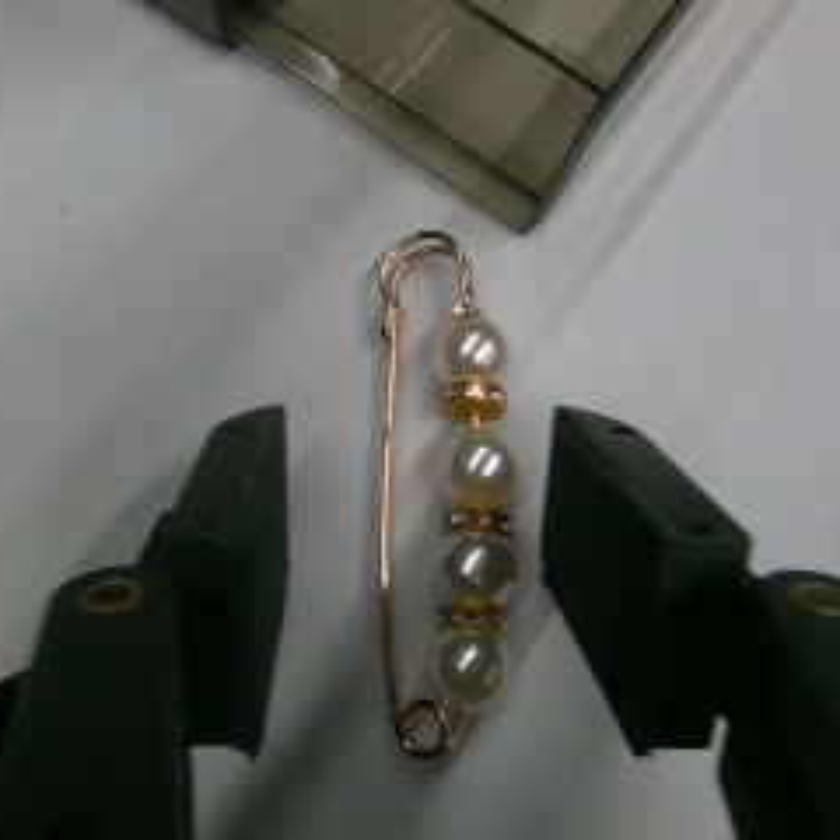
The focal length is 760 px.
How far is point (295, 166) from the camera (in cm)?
13.3
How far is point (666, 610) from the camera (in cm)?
7.1
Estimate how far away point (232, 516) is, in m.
0.07
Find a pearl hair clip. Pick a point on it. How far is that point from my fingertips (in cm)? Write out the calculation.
Where the fingertips would meet: at (418, 470), depth ≈ 11.4 cm
Pearl hair clip: at (463, 659), depth ≈ 10.5 cm
Ahead = object depth - fingertip depth = 10.5 - 11.4 = -0.9 cm
Right of the fingertips ≈ 0.6 cm
Down from the fingertips ≈ 2.6 cm
Distance = sqrt(ahead^2 + right^2 + down^2) = sqrt((-0.9)^2 + 0.6^2 + 2.6^2) = 2.8 cm
